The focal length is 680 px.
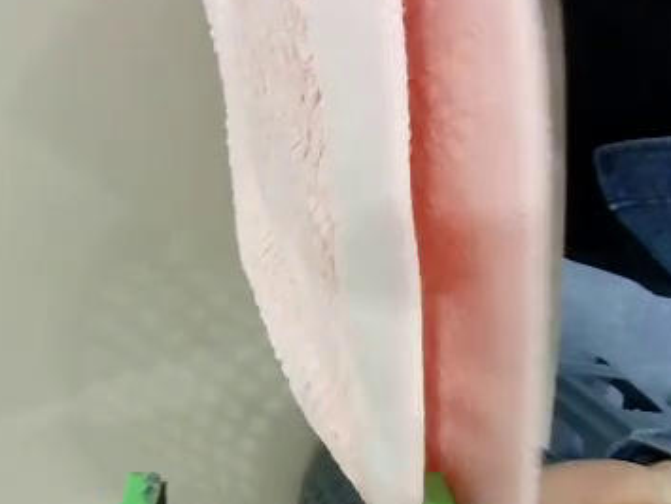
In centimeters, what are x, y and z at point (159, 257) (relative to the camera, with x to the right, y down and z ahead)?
(-12.9, 0.3, 49.2)

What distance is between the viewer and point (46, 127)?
0.456 meters

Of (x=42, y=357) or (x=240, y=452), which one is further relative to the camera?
(x=240, y=452)

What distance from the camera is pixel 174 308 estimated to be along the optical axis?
50.0cm

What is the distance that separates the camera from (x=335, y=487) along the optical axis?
0.480 m

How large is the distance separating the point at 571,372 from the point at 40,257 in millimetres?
1384

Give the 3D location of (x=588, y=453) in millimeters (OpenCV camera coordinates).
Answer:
(529, 399, 1298)

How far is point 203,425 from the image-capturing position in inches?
20.47

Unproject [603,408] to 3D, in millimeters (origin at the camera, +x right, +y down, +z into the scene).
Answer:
(574, 316, 1347)

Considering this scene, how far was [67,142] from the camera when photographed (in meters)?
0.462

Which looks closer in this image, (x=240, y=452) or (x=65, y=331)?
(x=65, y=331)

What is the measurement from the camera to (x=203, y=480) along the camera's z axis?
0.527 m

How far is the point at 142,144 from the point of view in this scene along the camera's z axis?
1.562 ft

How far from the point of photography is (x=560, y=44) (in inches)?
21.70

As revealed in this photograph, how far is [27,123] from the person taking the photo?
0.452 metres

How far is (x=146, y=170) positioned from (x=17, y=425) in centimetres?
22.4

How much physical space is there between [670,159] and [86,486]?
51.5cm

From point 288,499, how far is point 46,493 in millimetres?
204

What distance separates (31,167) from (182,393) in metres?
0.208

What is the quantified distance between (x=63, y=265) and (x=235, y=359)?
0.150 meters
